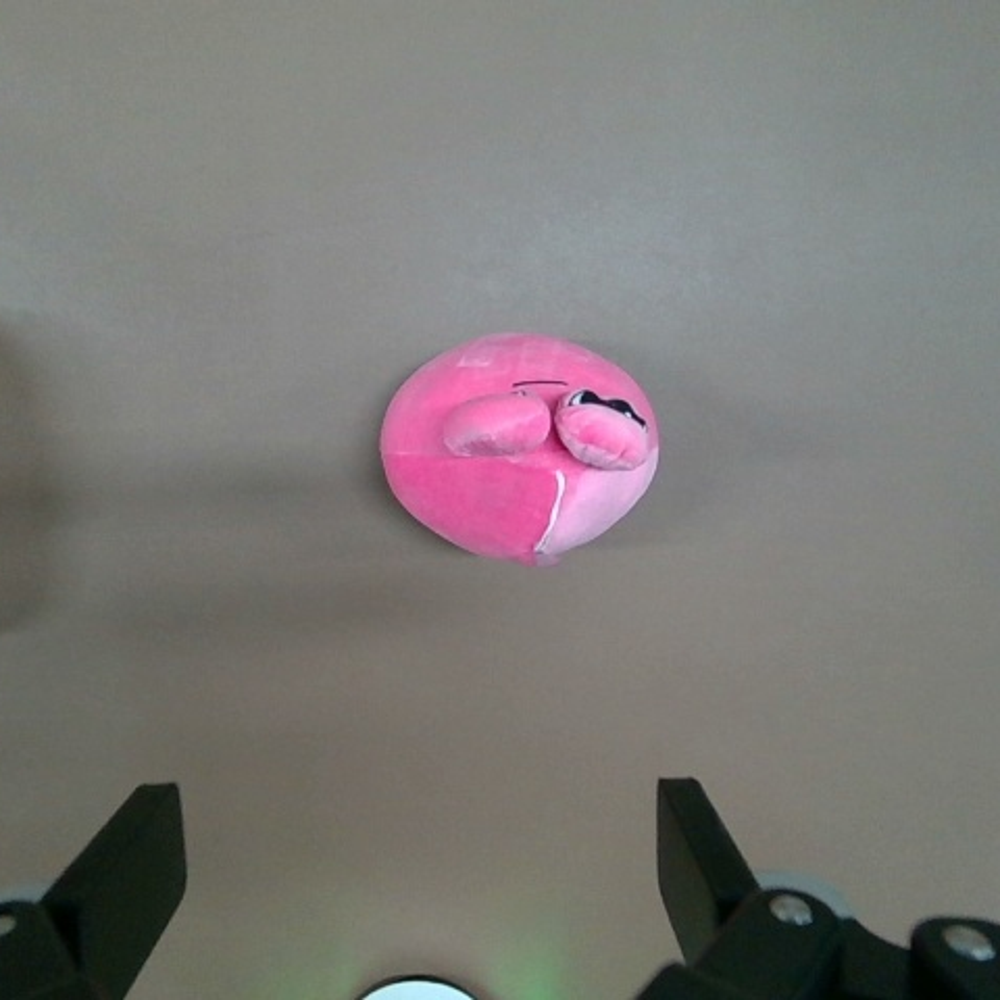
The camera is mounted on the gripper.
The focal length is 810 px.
1. Give me the side offset to the plush blob, measured from the fingertips. Measure in centimeters.
right 3.7
2. Forward gap along the tool axis between gripper tips and the plush blob in centimeters?
28.4
